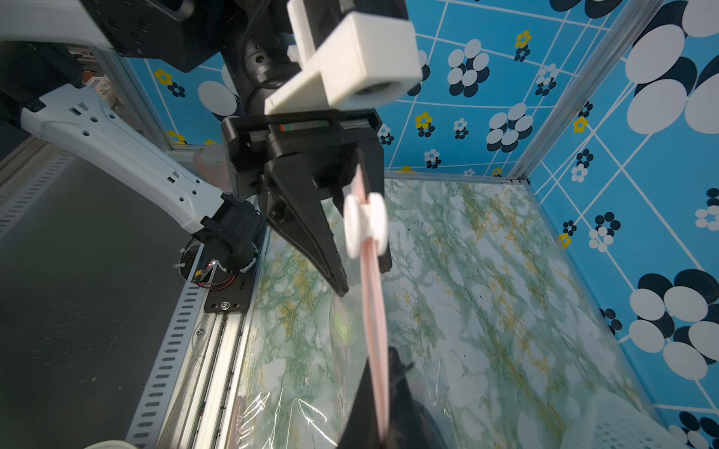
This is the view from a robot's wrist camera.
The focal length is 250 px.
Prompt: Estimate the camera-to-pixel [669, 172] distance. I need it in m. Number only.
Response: 0.454

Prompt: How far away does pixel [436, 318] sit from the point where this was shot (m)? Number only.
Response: 0.498

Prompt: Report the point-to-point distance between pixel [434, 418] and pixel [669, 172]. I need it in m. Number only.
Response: 0.582

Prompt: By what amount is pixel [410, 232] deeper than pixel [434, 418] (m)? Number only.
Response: 0.207

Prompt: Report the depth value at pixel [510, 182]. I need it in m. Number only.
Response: 0.788

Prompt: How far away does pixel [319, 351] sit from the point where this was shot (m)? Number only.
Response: 0.434

